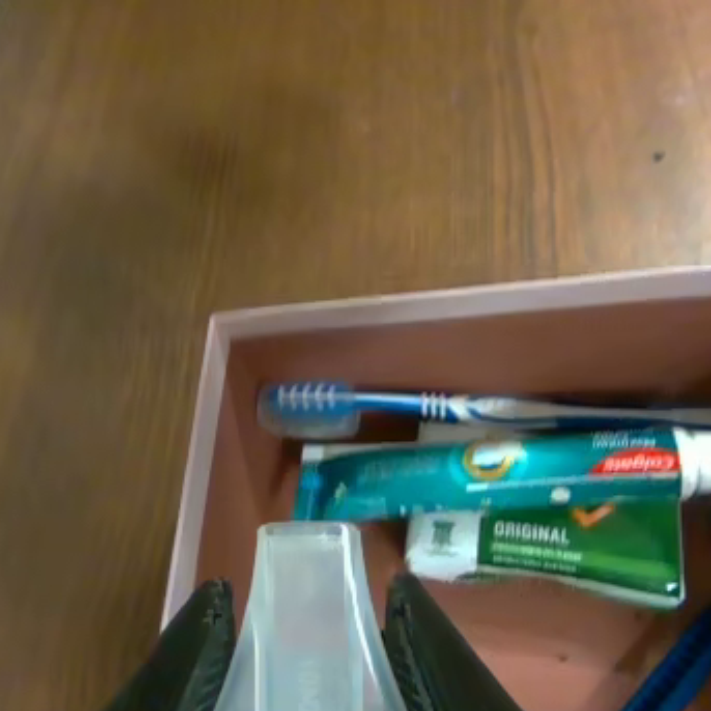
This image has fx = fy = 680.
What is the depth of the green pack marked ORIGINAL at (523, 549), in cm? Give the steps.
Real size ≈ 8.6 cm
Edge pixels: (407, 546), (680, 555)
Apparent size = √((680 − 407)² + (555 − 546)²) = 273 px
Distance from the camera = focal length × real size ÷ apparent size = 680 × 8.6 ÷ 273 = 21.4 cm
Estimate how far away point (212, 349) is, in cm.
21.2
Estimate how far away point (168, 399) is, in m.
0.323
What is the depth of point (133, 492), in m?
0.303
